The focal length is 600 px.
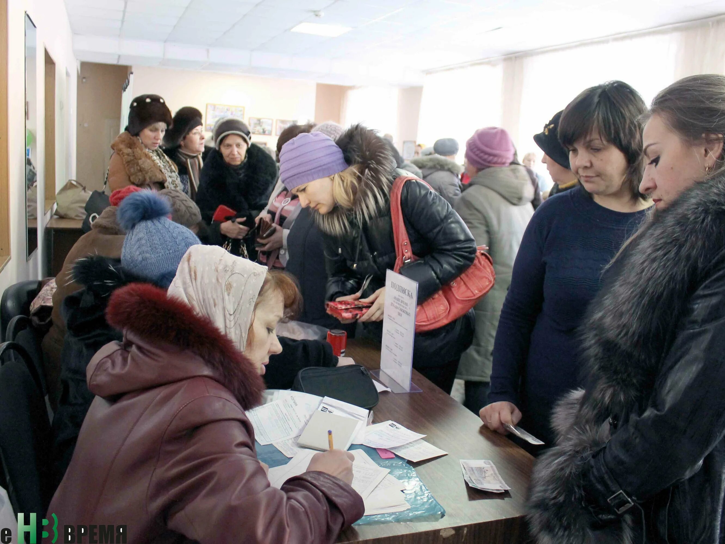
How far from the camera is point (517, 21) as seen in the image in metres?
6.88

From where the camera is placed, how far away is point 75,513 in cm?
102

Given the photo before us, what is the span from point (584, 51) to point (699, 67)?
1.79m

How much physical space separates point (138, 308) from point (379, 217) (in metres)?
1.17

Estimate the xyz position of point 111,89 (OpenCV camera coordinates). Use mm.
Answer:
(-5112, -3722, 12205)

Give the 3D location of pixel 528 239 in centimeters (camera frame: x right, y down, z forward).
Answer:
(46, -9, 166)

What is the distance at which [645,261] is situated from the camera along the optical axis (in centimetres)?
101

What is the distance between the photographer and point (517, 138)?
915 centimetres

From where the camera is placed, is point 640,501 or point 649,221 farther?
point 649,221

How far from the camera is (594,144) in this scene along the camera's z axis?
1505 millimetres

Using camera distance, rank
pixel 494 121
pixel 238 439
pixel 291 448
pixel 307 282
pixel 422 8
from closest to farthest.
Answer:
pixel 238 439, pixel 291 448, pixel 307 282, pixel 422 8, pixel 494 121

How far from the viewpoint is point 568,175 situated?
103 inches

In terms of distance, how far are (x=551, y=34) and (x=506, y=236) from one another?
18.8ft

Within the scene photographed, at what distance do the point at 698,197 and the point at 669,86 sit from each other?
0.27 metres

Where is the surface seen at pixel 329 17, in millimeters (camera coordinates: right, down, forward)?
(-400, -3119, 7353)

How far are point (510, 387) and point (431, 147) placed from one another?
20.0ft

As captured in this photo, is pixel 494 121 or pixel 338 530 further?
pixel 494 121

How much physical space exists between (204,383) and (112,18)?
841cm

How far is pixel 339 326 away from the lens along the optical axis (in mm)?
2414

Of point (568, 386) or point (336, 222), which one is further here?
point (336, 222)

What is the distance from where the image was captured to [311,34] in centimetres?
851

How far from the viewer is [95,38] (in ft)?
31.4

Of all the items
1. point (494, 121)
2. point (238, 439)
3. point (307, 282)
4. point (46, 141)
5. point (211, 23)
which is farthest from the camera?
point (494, 121)
